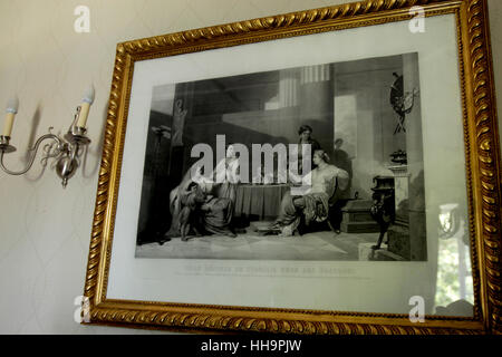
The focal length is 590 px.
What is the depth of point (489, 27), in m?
1.434
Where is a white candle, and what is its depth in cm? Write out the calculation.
Position in the image: (85, 107)
Edges: (79, 126), (92, 86)
Size in pixels = √((92 − 79)² + (126 − 86)²) = 42 px
Real size ≈ 11.8 cm
Depth = focal length × real size ÷ size in pixels = 590 × 11.8 ÷ 42 = 165.8 cm
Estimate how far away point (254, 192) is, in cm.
150.9
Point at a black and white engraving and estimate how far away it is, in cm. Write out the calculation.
Position in the image: (288, 165)
Edges: (143, 183), (422, 150)
Size in pixels = √((422 − 143)² + (183 − 150)²) = 281 px
Real size ≈ 71.7 cm
Depth = focal length × real size ÷ size in pixels = 590 × 71.7 ÷ 281 = 150.5 cm
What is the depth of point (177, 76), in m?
1.684
